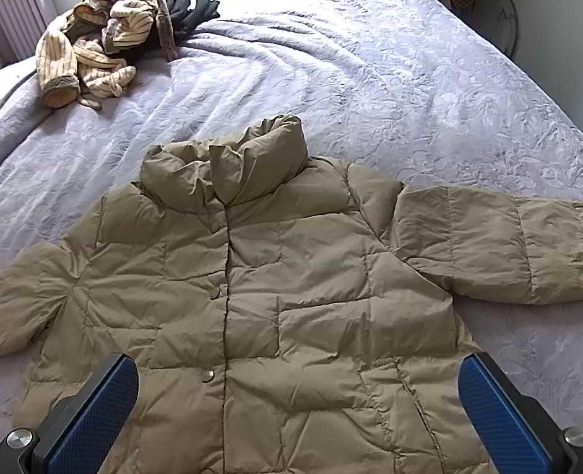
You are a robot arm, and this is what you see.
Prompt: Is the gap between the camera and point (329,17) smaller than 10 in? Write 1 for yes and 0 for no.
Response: 0

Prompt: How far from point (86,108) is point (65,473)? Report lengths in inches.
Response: roughly 36.7 in

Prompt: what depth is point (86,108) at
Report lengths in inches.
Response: roughly 31.3 in

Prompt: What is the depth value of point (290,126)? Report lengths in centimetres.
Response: roughly 51.3 cm

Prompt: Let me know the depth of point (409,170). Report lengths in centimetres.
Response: roughly 53.7 cm

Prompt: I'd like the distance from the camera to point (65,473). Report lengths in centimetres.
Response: roughly 6.2 cm

